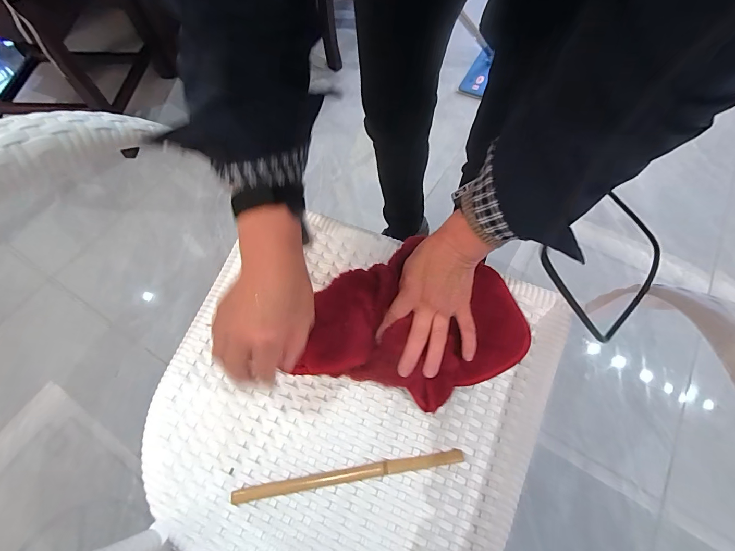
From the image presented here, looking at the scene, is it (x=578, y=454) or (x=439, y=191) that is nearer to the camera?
(x=578, y=454)

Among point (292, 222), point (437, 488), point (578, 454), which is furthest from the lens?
point (578, 454)

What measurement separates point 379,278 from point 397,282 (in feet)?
0.074

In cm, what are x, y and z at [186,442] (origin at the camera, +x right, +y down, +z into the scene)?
(-20.7, 19.2, 41.8)

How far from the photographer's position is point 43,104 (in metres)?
1.306

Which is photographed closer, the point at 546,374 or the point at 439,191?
the point at 546,374

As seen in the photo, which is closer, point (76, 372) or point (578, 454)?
point (578, 454)

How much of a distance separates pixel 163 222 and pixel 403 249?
2.966ft

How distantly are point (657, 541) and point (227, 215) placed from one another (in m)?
1.274

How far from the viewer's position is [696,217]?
995 mm

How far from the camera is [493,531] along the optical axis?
0.368 meters

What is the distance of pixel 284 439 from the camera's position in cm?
42.0

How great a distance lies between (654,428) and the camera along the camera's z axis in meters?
0.775

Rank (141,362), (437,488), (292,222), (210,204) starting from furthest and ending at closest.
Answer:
(210,204) > (141,362) > (437,488) > (292,222)

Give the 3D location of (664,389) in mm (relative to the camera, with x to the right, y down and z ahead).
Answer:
(660, 253, 809)

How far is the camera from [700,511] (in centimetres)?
78.6

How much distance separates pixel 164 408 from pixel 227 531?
0.154m

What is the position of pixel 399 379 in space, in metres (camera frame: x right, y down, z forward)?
(0.036, 0.116, 0.405)

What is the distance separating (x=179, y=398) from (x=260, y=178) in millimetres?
299

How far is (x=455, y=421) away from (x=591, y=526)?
1.773 feet

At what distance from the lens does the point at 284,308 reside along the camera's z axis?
0.311m

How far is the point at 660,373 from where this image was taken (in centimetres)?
82.1

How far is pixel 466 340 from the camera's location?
0.405 meters
